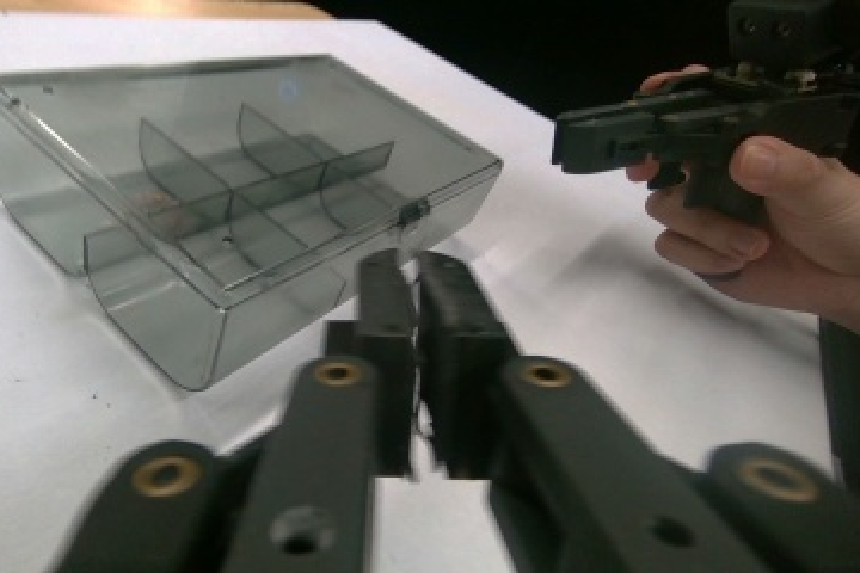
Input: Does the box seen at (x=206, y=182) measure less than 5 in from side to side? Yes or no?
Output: No.
